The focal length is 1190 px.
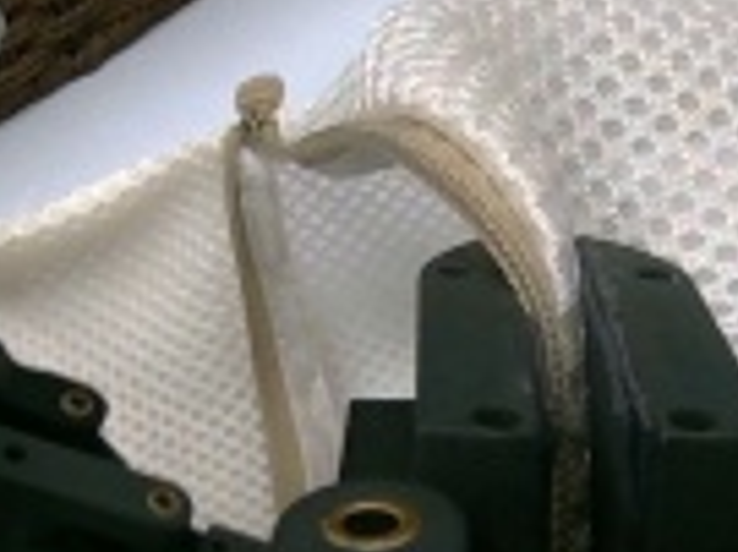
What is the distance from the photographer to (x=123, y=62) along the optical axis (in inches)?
15.63

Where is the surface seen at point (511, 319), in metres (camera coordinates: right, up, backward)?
(0.012, -0.004, -0.095)

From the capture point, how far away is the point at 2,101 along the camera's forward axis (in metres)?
0.380

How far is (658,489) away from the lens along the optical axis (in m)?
0.075

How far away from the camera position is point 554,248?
10.6 centimetres

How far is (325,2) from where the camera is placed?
399 mm

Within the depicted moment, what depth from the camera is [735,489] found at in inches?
2.93

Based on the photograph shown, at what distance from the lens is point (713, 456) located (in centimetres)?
7.4

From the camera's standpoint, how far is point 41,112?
1.258ft

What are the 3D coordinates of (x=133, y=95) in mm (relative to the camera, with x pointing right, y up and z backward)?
(-73, 56, -379)

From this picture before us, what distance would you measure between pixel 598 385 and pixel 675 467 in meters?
0.017

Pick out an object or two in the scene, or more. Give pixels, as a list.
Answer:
- loose drawstring [254,265]
